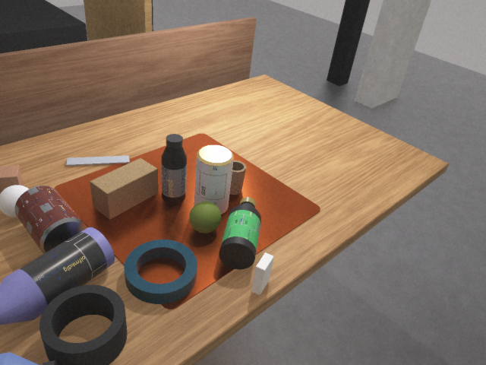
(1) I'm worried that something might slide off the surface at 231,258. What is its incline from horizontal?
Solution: roughly 90 degrees
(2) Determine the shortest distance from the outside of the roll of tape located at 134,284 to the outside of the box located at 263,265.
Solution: roughly 8.9 centimeters
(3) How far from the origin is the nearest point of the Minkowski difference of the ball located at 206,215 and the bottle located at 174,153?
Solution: roughly 5.9 centimeters
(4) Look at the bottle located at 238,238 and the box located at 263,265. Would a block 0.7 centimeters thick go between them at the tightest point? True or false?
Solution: true
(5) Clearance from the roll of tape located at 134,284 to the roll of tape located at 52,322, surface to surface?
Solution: roughly 3.5 centimeters
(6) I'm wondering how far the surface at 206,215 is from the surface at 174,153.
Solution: roughly 12.8 centimeters
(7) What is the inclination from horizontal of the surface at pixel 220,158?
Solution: roughly 1 degree
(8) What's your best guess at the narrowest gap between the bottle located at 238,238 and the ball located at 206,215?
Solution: roughly 1.2 centimeters
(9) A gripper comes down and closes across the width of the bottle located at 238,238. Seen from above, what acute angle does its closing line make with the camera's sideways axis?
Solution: roughly 4 degrees
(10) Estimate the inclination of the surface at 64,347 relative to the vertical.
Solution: roughly 89 degrees
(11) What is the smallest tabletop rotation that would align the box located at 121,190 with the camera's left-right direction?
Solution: roughly 51 degrees
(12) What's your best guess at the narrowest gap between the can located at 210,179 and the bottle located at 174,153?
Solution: roughly 2.2 centimeters
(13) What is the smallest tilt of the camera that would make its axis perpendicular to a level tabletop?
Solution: roughly 54 degrees
